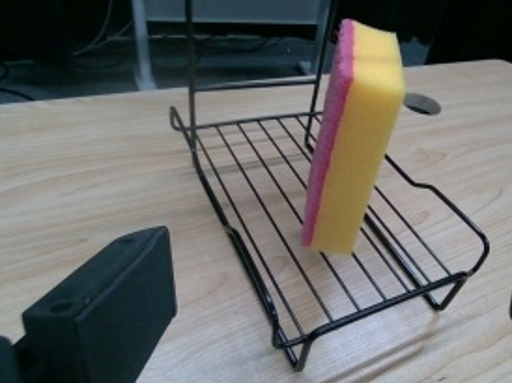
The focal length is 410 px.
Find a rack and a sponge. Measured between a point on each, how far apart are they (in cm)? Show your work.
Rack: pixel (320, 292), depth ≈ 26.6 cm
Sponge: pixel (365, 96), depth ≈ 17.1 cm
Offset across the image ≈ 10.0 cm
Depth offset = 26.6 - 17.1 = 9.5 cm
Straight-line distance = sqrt(offset across the image^2 + depth offset^2) = sqrt(10.0^2 + 9.5^2) = 13.8 cm
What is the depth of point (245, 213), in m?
0.302
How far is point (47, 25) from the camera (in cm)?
128.0
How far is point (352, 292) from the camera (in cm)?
27.0
